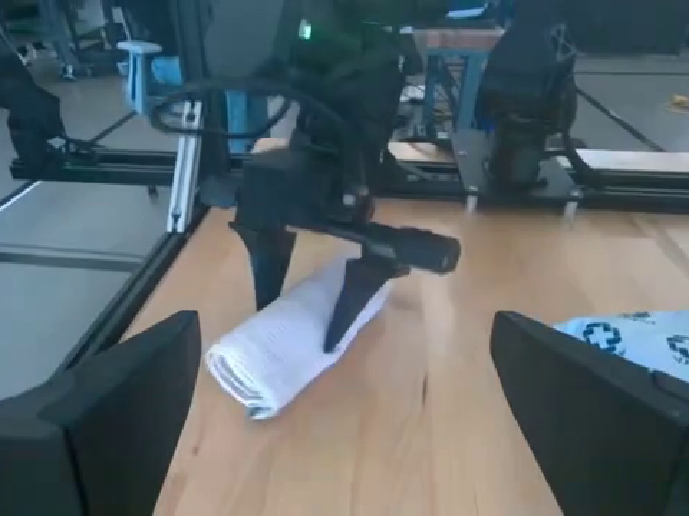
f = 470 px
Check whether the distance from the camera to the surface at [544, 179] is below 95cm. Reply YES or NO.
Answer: YES.
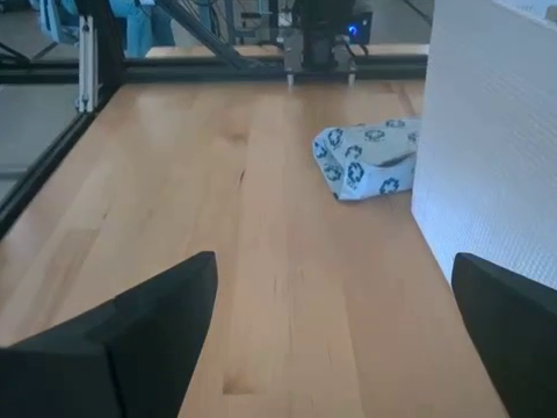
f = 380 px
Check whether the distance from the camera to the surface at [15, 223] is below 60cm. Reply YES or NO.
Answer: YES.
